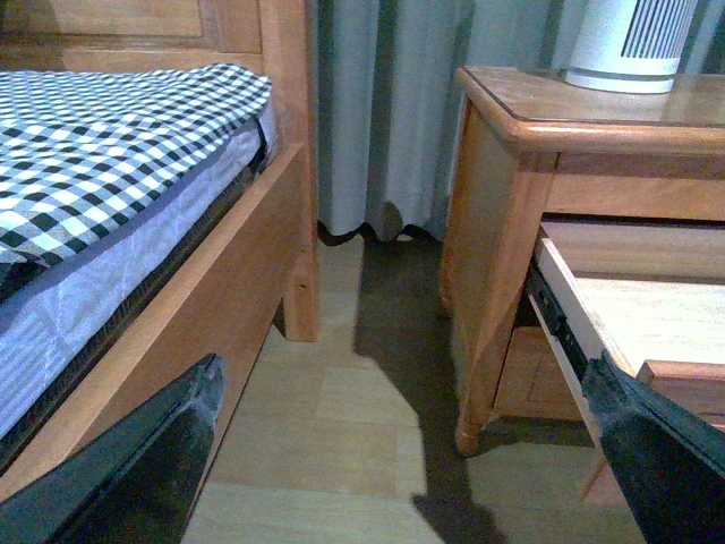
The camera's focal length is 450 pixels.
required lateral move for the checked cover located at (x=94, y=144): left
remaining stroke from fingertips to the checked cover: 253 millimetres
